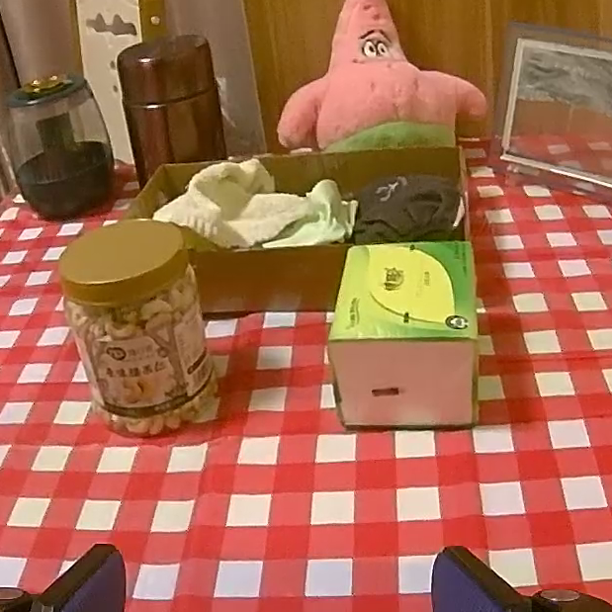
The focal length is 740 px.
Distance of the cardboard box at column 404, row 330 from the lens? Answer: 46.5 cm
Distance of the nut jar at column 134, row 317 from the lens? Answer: 49.6 cm
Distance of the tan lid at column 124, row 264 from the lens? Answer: 49.0 cm
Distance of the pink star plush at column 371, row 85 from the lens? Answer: 74.3 cm
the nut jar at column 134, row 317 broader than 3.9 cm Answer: Yep
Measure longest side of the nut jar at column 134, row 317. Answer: 15.9 cm
